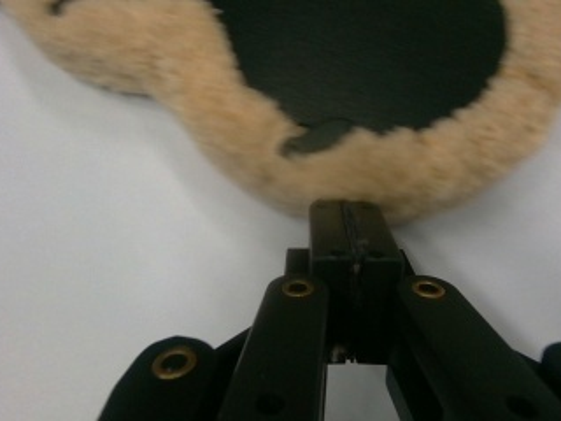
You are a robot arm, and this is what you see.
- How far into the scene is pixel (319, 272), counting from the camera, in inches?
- 3.0 in
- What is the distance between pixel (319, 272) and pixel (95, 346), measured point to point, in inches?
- 3.0 in
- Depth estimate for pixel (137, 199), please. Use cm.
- 12.9 cm
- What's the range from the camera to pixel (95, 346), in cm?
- 11.3 cm
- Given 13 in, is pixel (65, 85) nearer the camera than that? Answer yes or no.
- yes
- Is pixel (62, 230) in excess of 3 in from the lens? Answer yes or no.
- yes
